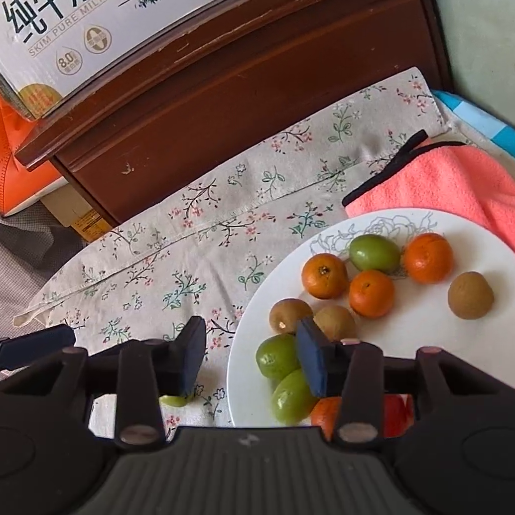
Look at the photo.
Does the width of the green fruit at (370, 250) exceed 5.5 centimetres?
No
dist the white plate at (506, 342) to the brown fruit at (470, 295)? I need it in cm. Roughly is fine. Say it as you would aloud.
Four centimetres
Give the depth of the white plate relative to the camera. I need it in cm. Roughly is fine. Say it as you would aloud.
Sixteen centimetres
